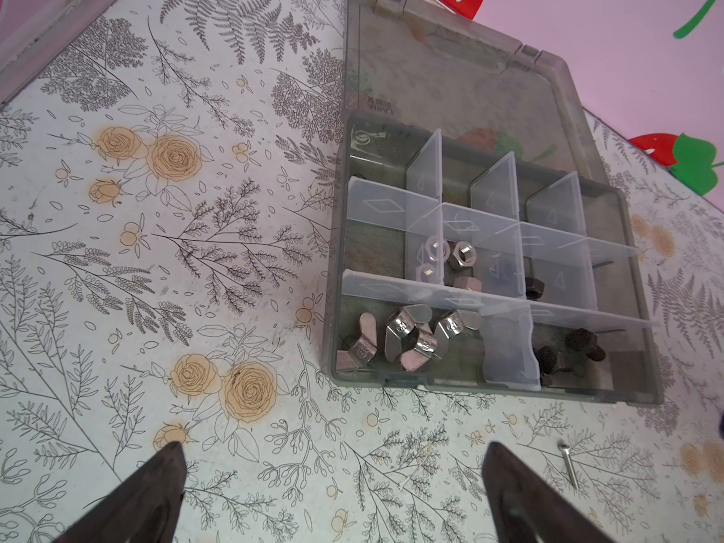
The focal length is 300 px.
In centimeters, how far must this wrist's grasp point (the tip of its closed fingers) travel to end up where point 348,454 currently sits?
14.8

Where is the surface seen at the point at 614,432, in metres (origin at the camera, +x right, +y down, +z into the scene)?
(0.242, 0.145, 0.309)

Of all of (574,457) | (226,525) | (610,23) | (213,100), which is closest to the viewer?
(226,525)

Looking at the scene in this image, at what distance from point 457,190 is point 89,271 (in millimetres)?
318

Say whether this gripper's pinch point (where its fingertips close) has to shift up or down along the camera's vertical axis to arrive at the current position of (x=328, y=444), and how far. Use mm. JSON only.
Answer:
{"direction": "down", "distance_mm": 65}

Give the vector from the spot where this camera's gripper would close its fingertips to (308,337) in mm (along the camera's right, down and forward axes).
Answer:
(-35, -5, 141)

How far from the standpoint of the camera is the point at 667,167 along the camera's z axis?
49.1 centimetres

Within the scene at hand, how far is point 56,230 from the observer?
7.66 inches

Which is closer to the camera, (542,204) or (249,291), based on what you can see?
(249,291)

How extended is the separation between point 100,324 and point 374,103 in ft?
0.97

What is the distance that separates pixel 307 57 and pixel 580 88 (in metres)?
0.38

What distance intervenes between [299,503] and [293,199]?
216 mm

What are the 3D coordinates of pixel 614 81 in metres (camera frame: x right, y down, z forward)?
(0.322, -0.229, 0.429)

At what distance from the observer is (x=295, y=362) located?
22.5cm

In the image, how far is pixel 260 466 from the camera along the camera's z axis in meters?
0.20

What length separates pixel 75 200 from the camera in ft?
0.67

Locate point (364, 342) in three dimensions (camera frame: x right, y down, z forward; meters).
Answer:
(0.000, 0.050, 0.229)

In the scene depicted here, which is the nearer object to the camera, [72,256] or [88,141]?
[72,256]

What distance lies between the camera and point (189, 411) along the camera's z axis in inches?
7.64

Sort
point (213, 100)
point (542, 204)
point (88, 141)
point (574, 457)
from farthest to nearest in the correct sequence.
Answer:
point (542, 204)
point (574, 457)
point (213, 100)
point (88, 141)

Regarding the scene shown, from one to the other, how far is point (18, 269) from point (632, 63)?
2.111 feet

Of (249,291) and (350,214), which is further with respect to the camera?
(350,214)

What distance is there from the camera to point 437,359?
0.26m

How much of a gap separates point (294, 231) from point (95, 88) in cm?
18.8

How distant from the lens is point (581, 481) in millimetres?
282

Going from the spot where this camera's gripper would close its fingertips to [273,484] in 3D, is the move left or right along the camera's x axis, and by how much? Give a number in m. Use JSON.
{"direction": "left", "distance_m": 0.053}

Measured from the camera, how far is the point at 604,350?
12.51 inches
